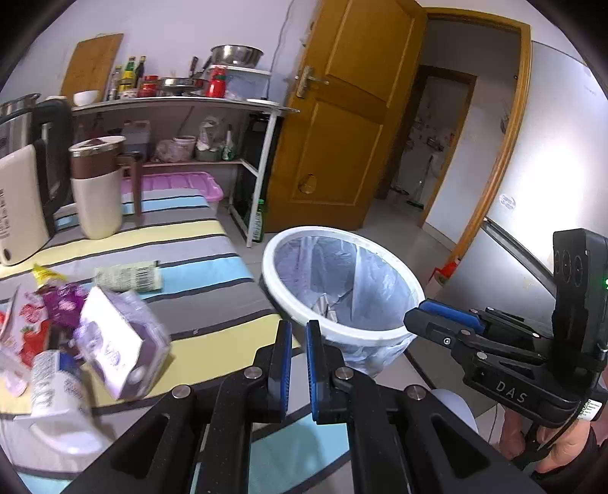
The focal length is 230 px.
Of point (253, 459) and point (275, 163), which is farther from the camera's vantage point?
point (275, 163)

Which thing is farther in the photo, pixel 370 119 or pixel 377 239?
pixel 377 239

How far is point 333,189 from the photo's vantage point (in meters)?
1.41

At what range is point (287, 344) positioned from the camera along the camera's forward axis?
98 millimetres

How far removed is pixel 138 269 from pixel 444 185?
266.7 cm

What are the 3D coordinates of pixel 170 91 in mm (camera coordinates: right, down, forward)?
(-532, -705, 636)

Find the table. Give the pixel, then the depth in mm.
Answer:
(212, 266), 267 mm

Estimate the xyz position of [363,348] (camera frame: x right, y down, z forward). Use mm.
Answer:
(69, 92, 242)

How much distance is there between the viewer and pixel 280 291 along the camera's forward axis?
0.838 feet

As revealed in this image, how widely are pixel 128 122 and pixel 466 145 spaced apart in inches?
107.82

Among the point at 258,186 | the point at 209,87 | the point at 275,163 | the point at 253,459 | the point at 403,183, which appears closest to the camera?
the point at 253,459

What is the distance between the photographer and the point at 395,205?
2887 millimetres

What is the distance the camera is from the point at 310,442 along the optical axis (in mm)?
137

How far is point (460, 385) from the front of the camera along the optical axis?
2.154 feet

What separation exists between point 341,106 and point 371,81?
0.28m

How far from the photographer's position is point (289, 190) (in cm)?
127.2

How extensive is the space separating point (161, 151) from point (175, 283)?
1055 mm

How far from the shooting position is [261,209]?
1.16 m
